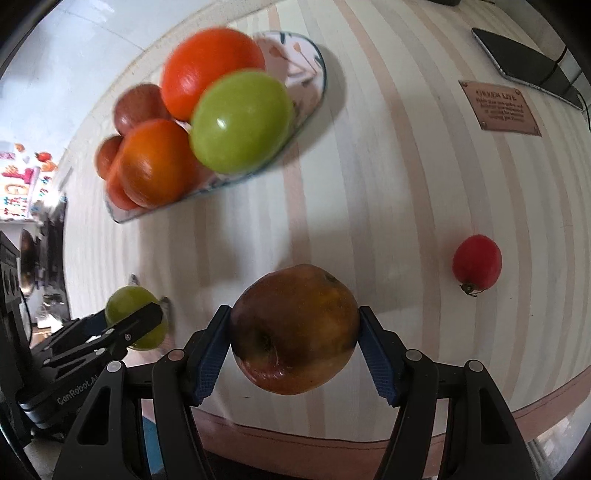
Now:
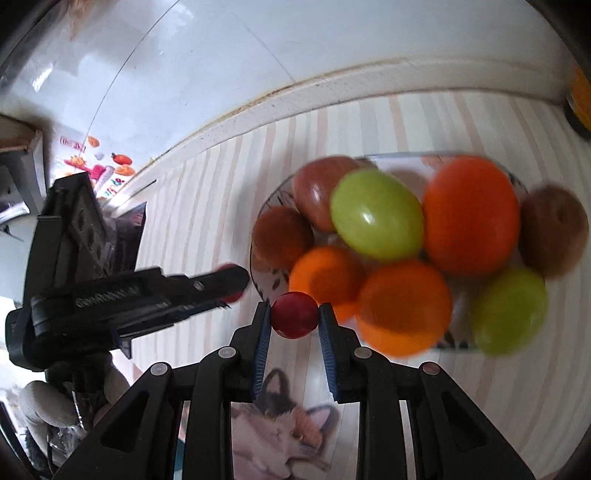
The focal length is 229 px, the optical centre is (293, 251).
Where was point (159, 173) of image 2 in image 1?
[73, 159]
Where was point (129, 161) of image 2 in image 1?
[50, 156]
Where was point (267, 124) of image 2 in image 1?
hidden
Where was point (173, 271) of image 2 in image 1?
[82, 233]
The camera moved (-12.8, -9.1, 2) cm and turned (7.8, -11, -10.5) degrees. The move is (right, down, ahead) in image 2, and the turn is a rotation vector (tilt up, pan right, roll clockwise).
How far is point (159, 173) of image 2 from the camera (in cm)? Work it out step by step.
Same point in image 1: (73, 159)
Lens distortion: too large to triangulate
Estimated depth ≈ 46.7 cm
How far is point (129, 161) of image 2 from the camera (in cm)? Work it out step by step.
Same point in image 1: (50, 156)
Lens distortion: too large to triangulate
Estimated depth ≈ 42.5 cm
